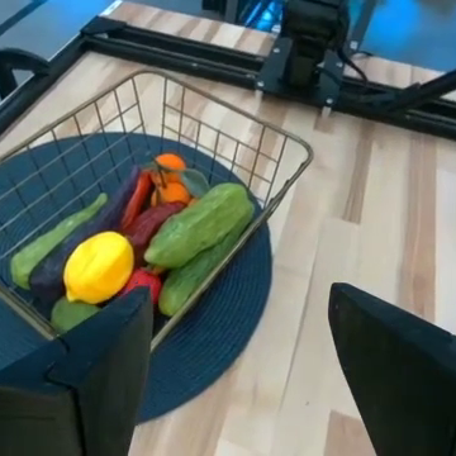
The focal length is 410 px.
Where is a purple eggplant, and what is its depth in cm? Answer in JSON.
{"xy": [48, 271], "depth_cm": 38.2}
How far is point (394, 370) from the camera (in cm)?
7.5
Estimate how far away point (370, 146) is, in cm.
59.5
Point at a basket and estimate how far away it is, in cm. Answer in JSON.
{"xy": [152, 113], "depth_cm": 61.2}
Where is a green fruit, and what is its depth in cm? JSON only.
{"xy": [194, 229], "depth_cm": 39.3}
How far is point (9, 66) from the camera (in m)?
0.62
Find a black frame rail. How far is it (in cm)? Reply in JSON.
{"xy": [411, 108], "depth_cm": 61.7}
